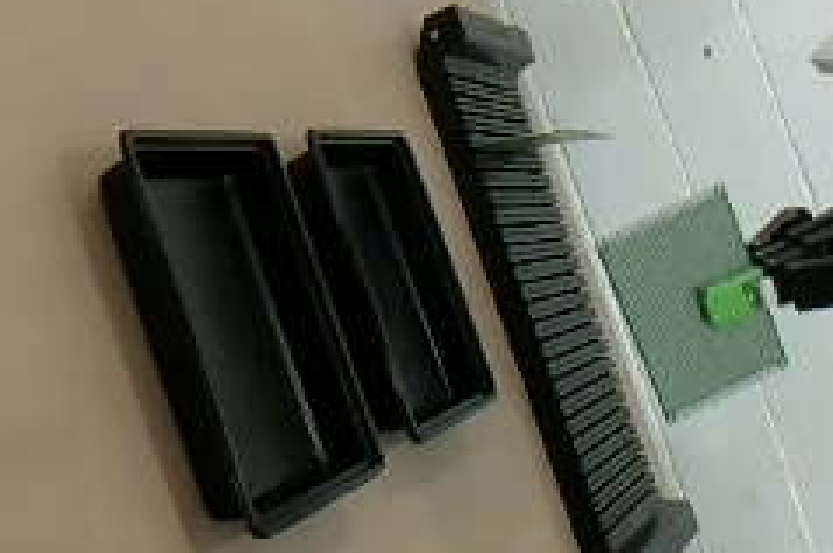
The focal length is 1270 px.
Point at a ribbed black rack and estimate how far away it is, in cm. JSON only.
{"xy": [470, 57], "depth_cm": 101.9}
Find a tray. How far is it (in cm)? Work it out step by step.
Position in the image: (246, 344)
Edge pixels: (173, 135), (306, 515)
Size in the image = sqrt((306 - 173)**2 + (515 - 135)**2) = 403 px
Actual size ~ 18.9 cm
Distance = focal length * actual size / size in the image = 1270 * 18.9 / 403 = 59.6 cm
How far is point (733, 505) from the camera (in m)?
2.145
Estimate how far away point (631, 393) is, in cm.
116.4
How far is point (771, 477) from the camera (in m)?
2.118
